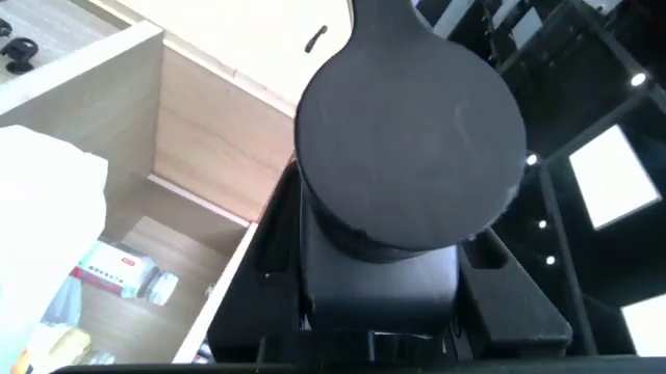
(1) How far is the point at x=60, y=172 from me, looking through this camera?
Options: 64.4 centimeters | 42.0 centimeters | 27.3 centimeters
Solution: 27.3 centimeters
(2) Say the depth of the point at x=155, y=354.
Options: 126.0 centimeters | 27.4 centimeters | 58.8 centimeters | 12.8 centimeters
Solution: 58.8 centimeters
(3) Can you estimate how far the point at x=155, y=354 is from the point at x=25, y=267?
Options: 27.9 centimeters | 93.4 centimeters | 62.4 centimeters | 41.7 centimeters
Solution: 41.7 centimeters
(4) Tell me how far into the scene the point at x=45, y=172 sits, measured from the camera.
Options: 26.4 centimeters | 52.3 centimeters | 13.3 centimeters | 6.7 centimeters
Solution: 26.4 centimeters
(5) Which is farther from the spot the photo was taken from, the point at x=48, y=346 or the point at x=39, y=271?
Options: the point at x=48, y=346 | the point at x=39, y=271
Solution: the point at x=48, y=346
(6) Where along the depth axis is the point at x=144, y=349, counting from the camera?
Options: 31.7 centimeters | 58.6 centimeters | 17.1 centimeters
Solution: 58.6 centimeters
